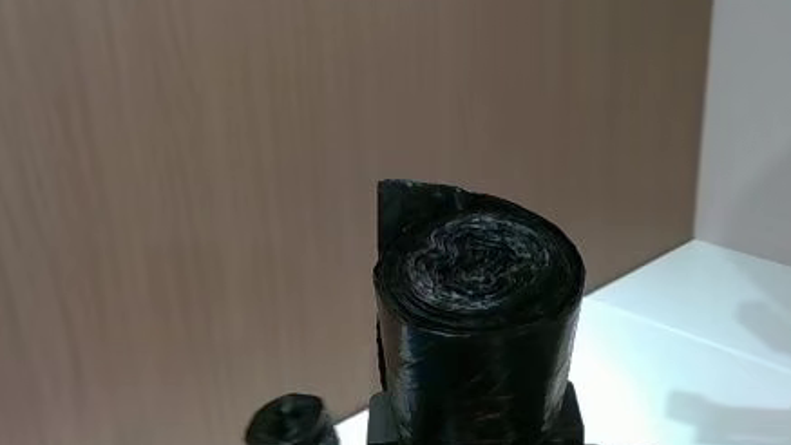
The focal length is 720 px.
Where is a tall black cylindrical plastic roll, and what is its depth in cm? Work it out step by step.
Pixel: (475, 277)
Opposite edges: (384, 373), (567, 373)
Size in the image = 567 - 384 = 183 px
True size ≈ 4.2 cm
Depth = focal length * true size / size in the image = 720 * 4.2 / 183 = 16.5 cm
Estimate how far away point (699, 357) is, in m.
0.497
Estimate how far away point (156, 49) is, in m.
0.450
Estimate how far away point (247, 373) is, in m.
0.541
